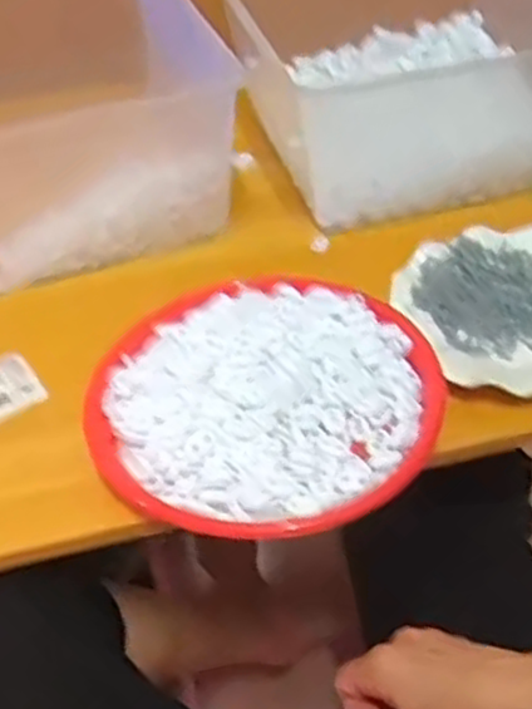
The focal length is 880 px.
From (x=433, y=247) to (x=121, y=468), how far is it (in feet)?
1.008

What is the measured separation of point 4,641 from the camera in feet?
1.961

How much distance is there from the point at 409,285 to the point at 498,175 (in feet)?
0.535

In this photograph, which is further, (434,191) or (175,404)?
(434,191)

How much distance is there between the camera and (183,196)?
73.7 cm

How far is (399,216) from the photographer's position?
770 mm

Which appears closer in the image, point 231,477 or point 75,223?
point 231,477

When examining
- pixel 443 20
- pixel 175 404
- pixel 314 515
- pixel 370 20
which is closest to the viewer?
pixel 314 515

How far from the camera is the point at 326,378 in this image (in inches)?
23.81

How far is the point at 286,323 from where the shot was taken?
0.621 m

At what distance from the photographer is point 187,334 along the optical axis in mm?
634

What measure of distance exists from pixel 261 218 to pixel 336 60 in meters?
0.234

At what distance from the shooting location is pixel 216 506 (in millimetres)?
538

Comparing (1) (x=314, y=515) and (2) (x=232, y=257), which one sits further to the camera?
(2) (x=232, y=257)

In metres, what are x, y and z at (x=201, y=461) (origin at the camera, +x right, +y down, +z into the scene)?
(-0.040, 0.068, 0.556)

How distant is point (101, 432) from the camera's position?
0.590m

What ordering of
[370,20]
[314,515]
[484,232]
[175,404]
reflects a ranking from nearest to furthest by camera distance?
1. [314,515]
2. [175,404]
3. [484,232]
4. [370,20]

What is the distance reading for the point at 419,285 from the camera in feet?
2.198

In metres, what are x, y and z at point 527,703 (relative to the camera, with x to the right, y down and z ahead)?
(0.132, 0.177, 0.419)

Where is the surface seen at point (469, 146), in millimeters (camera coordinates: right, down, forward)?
(171, -171, 745)

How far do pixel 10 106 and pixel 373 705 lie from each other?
83.1 cm

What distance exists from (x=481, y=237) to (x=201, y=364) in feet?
0.857

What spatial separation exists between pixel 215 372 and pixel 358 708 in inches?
9.25
